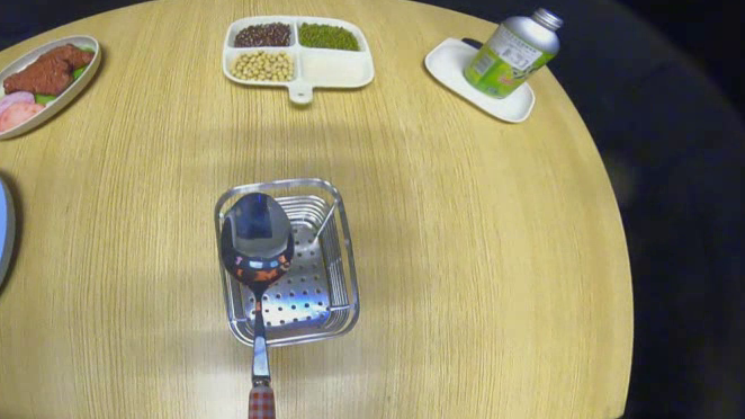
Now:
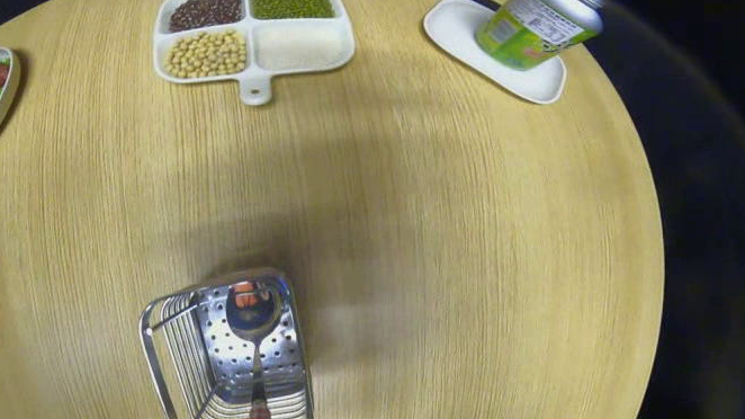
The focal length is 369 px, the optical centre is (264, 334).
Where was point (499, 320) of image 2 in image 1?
[490, 286]
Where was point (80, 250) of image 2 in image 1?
[130, 202]
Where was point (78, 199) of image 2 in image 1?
[138, 162]
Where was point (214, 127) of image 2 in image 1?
[262, 120]
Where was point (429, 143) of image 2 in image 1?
[426, 146]
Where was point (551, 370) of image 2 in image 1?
[541, 338]
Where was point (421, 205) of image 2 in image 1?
[421, 189]
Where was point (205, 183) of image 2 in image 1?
[253, 158]
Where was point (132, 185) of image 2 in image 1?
[190, 154]
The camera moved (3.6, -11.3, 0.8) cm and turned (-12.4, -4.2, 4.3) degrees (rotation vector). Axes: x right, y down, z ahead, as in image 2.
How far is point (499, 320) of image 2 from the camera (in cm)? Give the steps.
Same point in image 1: (490, 286)
Lens distortion: too large to triangulate
Estimated depth: about 24.9 cm
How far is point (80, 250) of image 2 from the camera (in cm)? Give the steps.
Same point in image 1: (130, 202)
Lens distortion: too large to triangulate
Estimated depth: about 26.6 cm
